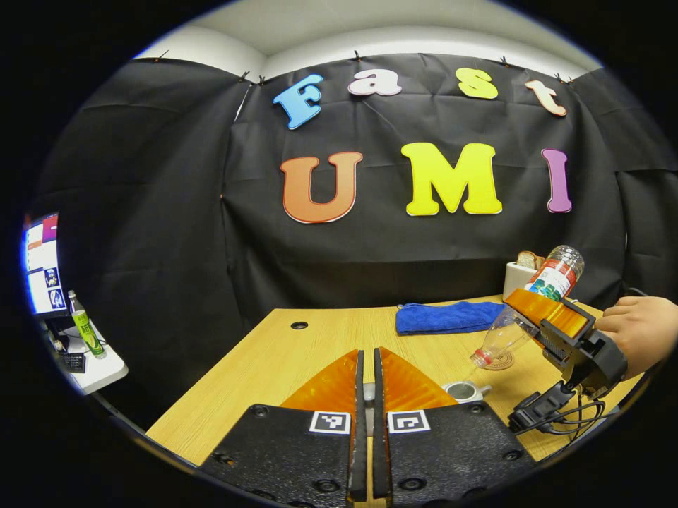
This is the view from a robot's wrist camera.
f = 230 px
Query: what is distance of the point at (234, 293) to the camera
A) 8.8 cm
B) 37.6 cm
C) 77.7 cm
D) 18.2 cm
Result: C) 77.7 cm
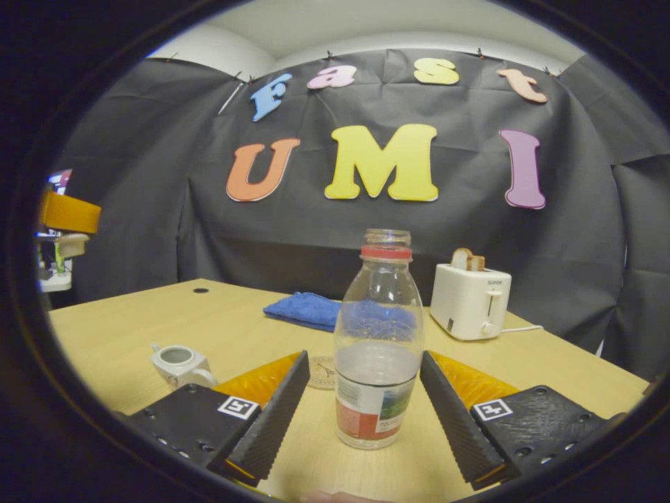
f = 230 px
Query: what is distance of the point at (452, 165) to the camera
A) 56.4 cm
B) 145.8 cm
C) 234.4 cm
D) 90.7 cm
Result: A) 56.4 cm
